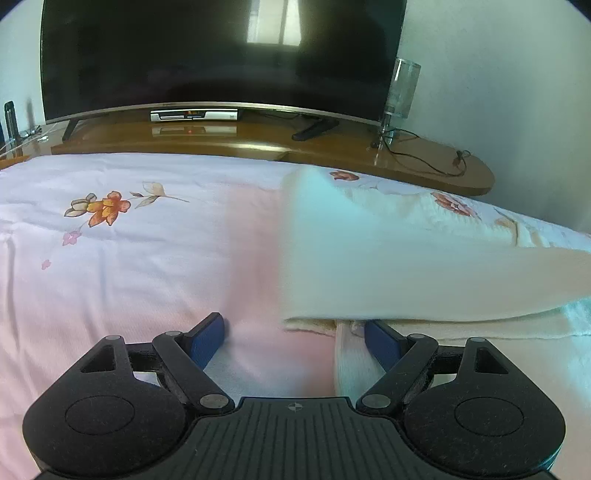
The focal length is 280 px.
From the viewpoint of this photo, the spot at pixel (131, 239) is 21.3 centimetres away.
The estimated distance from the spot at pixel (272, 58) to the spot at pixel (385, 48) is 29.0 centimetres.
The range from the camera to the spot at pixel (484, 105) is 76.1 centimetres.
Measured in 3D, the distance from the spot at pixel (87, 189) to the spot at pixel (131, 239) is 12.6 centimetres.
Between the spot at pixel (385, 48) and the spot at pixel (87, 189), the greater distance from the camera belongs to the spot at pixel (385, 48).
